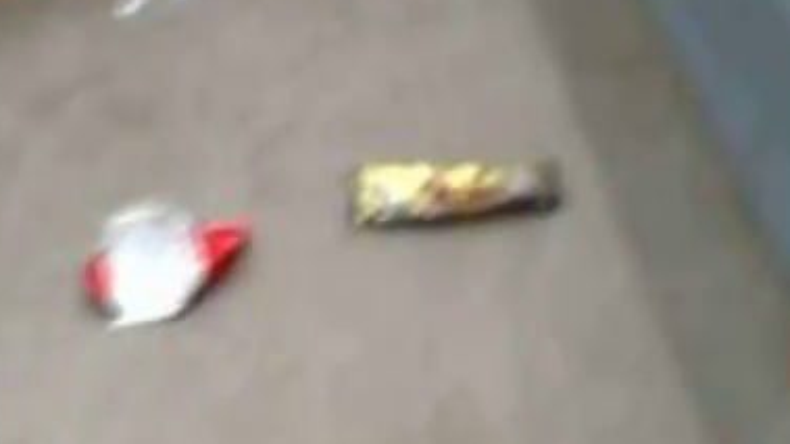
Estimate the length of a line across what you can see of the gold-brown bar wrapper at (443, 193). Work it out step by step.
Actual size ≈ 20.6 cm
Edges: (350, 195), (561, 192)
Apparent size = √((561 − 350)² + (195 − 192)²) = 211 px
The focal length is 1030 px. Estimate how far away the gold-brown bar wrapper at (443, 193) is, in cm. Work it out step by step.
Distance = focal length × actual size ÷ apparent size = 1030 × 20.6 ÷ 211 = 100.6 cm
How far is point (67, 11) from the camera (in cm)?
159.1
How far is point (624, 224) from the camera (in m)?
0.963
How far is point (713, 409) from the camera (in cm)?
76.8
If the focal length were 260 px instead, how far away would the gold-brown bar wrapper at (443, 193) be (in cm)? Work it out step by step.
Distance = focal length × actual size ÷ apparent size = 260 × 20.6 ÷ 211 = 25.4 cm
